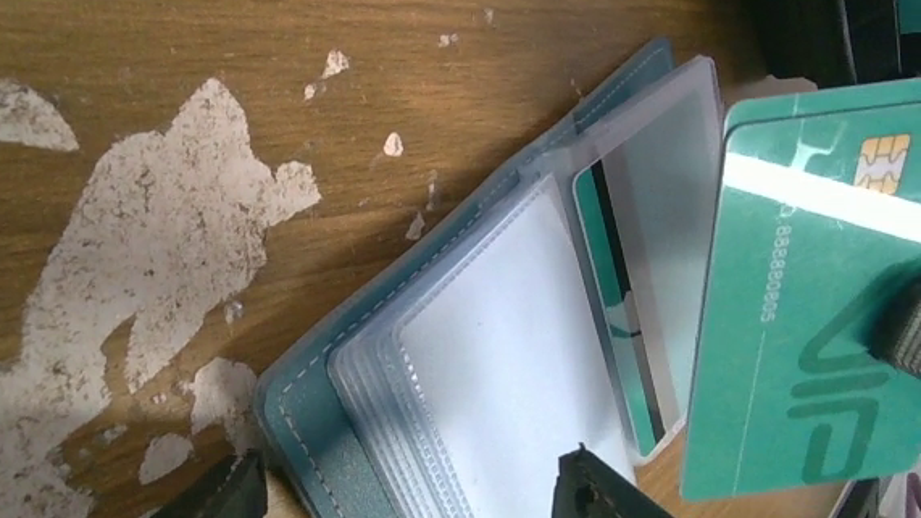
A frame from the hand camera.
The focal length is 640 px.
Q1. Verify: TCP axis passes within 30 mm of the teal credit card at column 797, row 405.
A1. No

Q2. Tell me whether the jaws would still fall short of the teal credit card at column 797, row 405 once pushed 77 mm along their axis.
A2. No

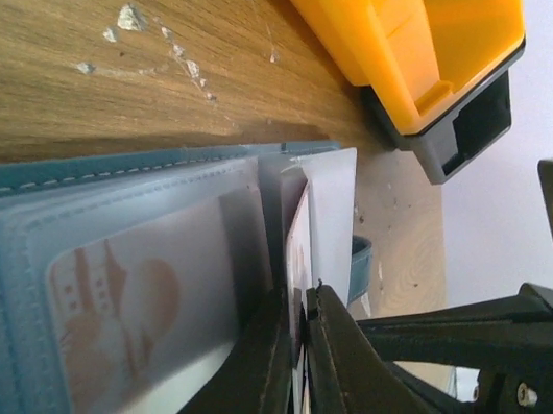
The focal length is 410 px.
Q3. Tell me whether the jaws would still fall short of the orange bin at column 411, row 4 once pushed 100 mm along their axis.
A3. No

